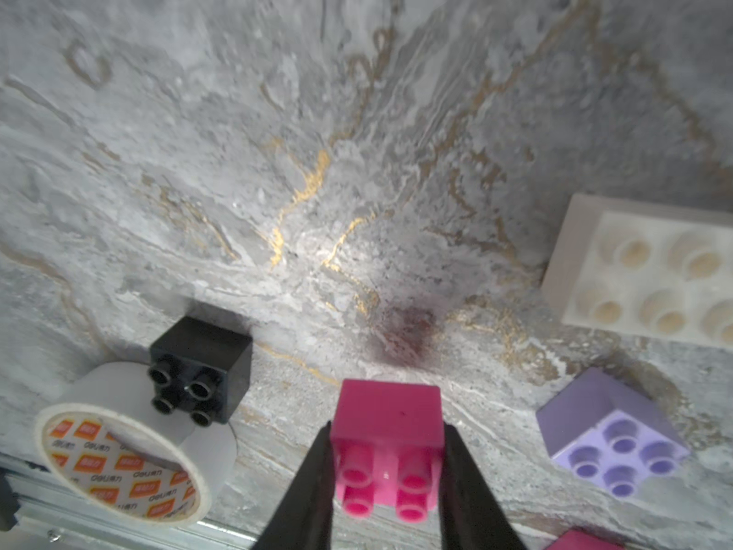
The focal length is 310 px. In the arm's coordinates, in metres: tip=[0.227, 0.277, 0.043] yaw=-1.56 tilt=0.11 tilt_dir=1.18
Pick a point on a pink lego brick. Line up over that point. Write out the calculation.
Pink lego brick: pixel (388, 442)
Spot straight below the gripper: (392, 444)
Error right in the picture ≈ -0.001 m
Error up in the picture ≈ 0.010 m
Picture right, in the arm's axes = (cos(yaw), sin(yaw)) = (cos(-1.56), sin(-1.56)) = (0.011, -1.000)
Picture up, in the arm's axes = (-sin(yaw), cos(yaw)) = (1.000, 0.011)
Move = error right × picture right + error up × picture up = -0.001 × (0.011, -1.000) + 0.010 × (1.000, 0.011) = (0.010, 0.001) m
New position = tip + move = (0.227, 0.277) + (0.010, 0.001) = (0.237, 0.278) m
Distance to move = √(0.010² + 0.001²) = 0.010 m
Lined up to begin with (within 0.02 m)? 0.010 < 0.02, so yes
